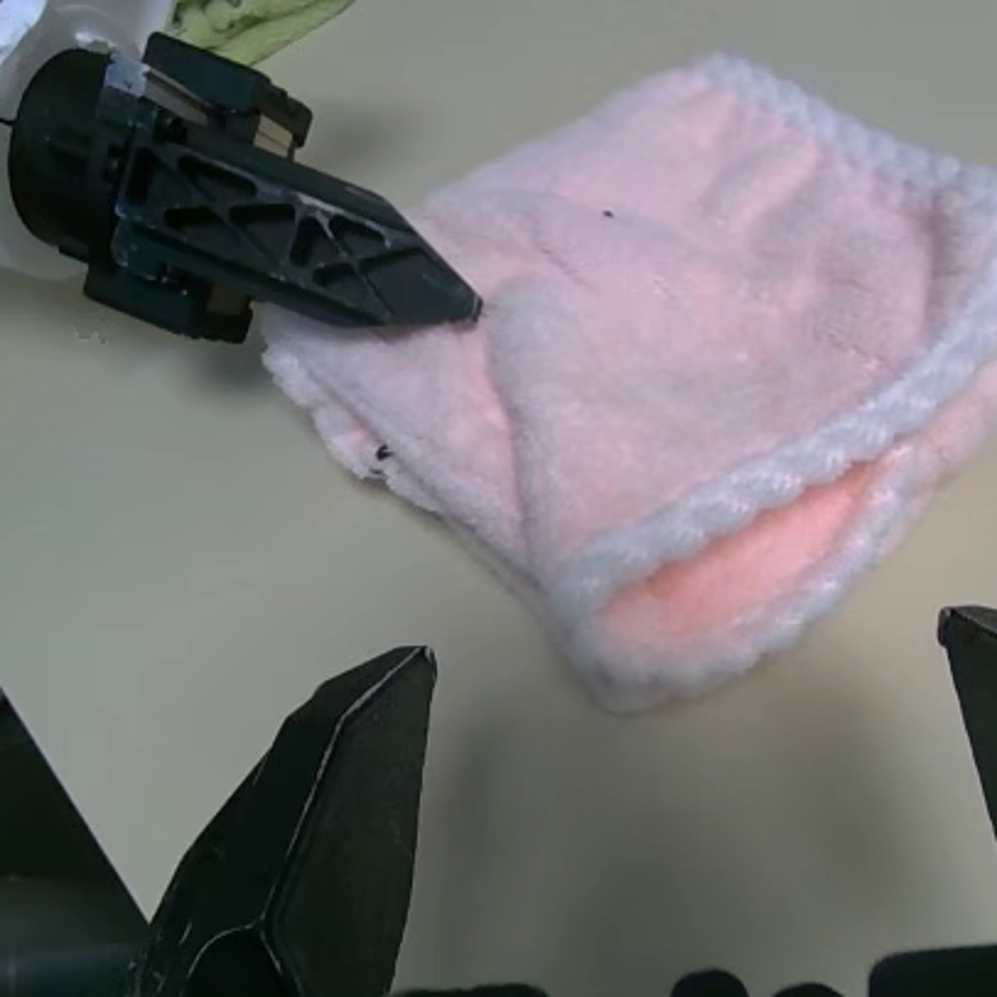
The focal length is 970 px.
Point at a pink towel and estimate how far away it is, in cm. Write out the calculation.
Pixel: (757, 330)
Edges: (470, 541), (866, 128)
Apparent size = sqrt((866 - 470)^2 + (541 - 128)^2) = 572 px
True size ≈ 13.1 cm
Distance from the camera = focal length * true size / apparent size = 970 * 13.1 / 572 = 22.2 cm
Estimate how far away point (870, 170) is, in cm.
21.5
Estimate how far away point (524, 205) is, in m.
0.24
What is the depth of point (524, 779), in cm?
18.5
